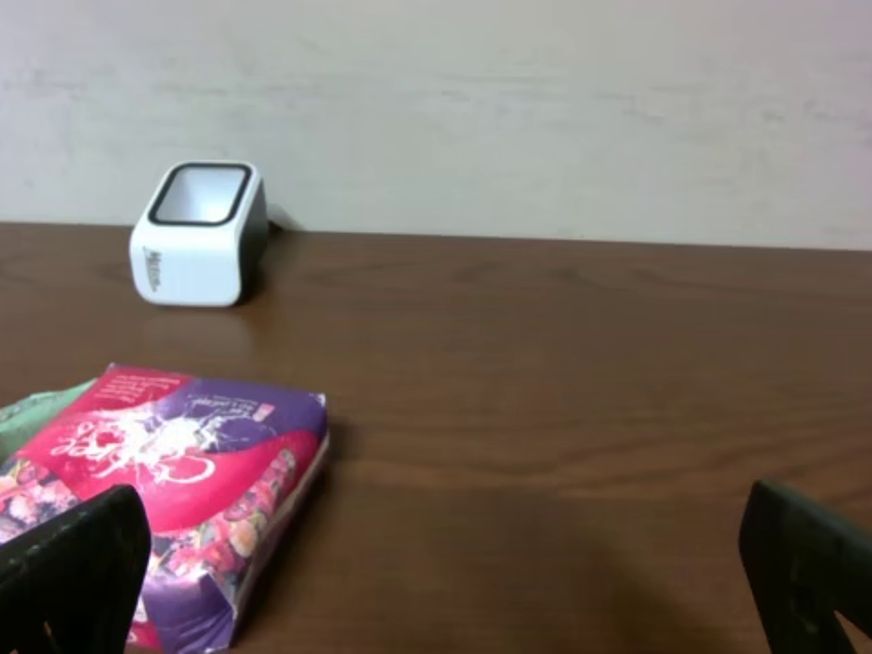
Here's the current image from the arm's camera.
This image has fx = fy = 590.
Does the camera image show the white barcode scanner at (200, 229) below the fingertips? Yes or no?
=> No
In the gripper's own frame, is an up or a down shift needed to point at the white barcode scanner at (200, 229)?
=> Down
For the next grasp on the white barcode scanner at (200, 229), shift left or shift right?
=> Left
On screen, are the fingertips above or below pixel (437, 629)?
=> Above
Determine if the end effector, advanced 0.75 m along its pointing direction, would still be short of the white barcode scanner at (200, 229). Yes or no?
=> No
